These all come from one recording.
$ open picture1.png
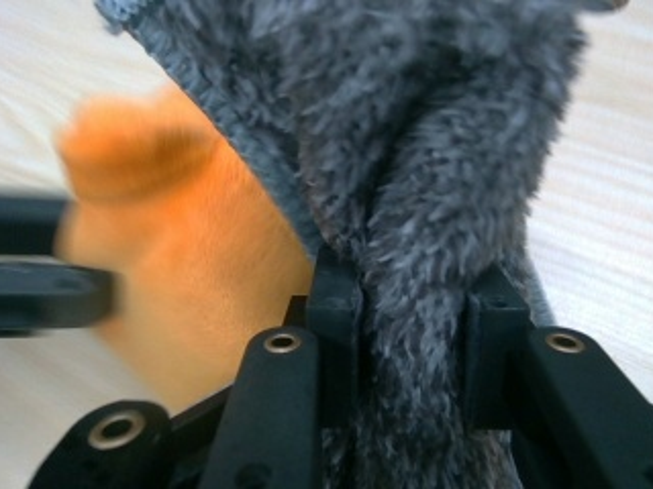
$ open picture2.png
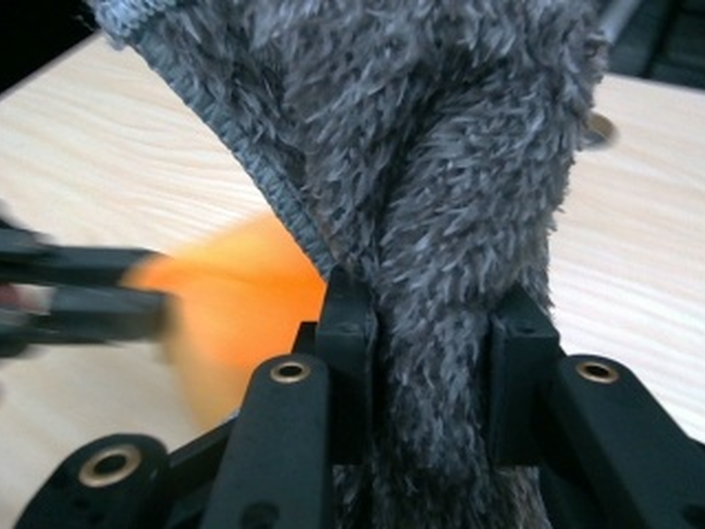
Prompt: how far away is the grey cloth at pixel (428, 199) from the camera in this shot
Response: 3.1 inches.

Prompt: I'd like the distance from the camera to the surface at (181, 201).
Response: 15.2 inches.

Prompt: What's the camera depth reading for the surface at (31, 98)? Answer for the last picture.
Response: 19.8 inches.

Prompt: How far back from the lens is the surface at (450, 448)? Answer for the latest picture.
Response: 3.1 inches.

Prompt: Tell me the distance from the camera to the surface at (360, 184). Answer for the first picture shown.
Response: 3.3 inches.

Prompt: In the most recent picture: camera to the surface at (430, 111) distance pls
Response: 3.1 inches.

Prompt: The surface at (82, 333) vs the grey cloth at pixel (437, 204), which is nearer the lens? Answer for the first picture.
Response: The grey cloth at pixel (437, 204).

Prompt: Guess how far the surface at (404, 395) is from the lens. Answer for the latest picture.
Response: 3.2 inches.

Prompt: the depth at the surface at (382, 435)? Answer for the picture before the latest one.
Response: 3.2 inches.

